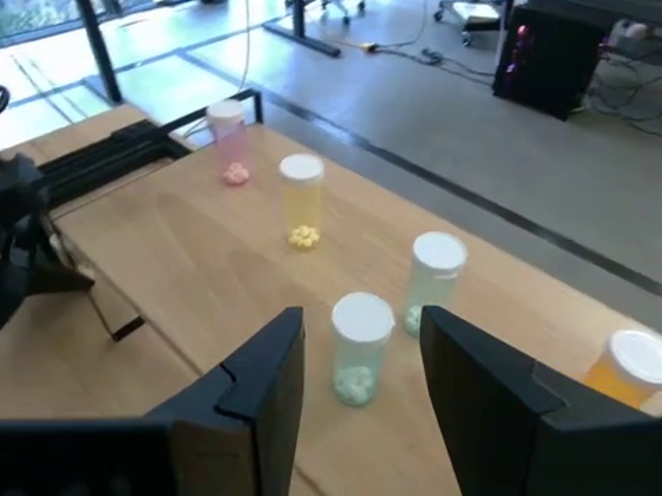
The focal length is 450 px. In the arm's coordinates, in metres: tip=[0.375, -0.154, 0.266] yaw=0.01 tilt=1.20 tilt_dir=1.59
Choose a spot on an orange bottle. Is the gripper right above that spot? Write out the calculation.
Orange bottle: pixel (629, 370)
Going straight down, the gripper lands: below the picture
Offset right in the picture ≈ 0.108 m
Offset up in the picture ≈ 0.030 m
Picture right, in the arm's axes = (cos(yaw), sin(yaw)) = (cos(0.01), sin(0.01)) = (1.000, 0.010)
Picture up, in the arm's axes = (-sin(yaw), cos(yaw)) = (-0.010, 1.000)
Move = offset right * picture right + offset up * picture up = 0.108 * (1.000, 0.010) + 0.030 * (-0.010, 1.000) = (0.108, 0.031) m
Target = tip + move = (0.375, -0.154) + (0.108, 0.031) = (0.483, -0.123) m
Length of the move = sqrt(0.108^2 + 0.031^2) = 0.112 m
Lined up (within 0.02 m)? 0.112 >= 0.02, so no
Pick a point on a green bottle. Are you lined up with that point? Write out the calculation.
Green bottle: pixel (358, 345)
Going straight down, the gripper lands: below the picture
Offset right in the picture ≈ 0.001 m
Offset up in the picture ≈ 0.043 m
Picture right, in the arm's axes = (cos(yaw), sin(yaw)) = (cos(0.01), sin(0.01)) = (1.000, 0.010)
Picture up, in the arm's axes = (-sin(yaw), cos(yaw)) = (-0.010, 1.000)
Move = offset right * picture right + offset up * picture up = 0.001 * (1.000, 0.010) + 0.043 * (-0.010, 1.000) = (0.001, 0.043) m
Target = tip + move = (0.375, -0.154) + (0.001, 0.043) = (0.376, -0.111) m
Length of the move = sqrt(0.001^2 + 0.043^2) = 0.043 m
Lined up (within 0.02 m)? 0.043 >= 0.02, so no
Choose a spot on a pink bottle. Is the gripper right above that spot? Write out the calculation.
Pink bottle: pixel (227, 143)
Going straight down, the gripper lands: below the picture
Offset right in the picture ≈ -0.086 m
Offset up in the picture ≈ 0.229 m
Picture right, in the arm's axes = (cos(yaw), sin(yaw)) = (cos(0.01), sin(0.01)) = (1.000, 0.010)
Picture up, in the arm's axes = (-sin(yaw), cos(yaw)) = (-0.010, 1.000)
Move = offset right * picture right + offset up * picture up = -0.086 * (1.000, 0.010) + 0.229 * (-0.010, 1.000) = (-0.088, 0.228) m
Target = tip + move = (0.375, -0.154) + (-0.088, 0.228) = (0.287, 0.074) m
Length of the move = sqrt((-0.088)^2 + 0.228^2) = 0.244 m
Lined up (within 0.02 m)? 0.244 >= 0.02, so no
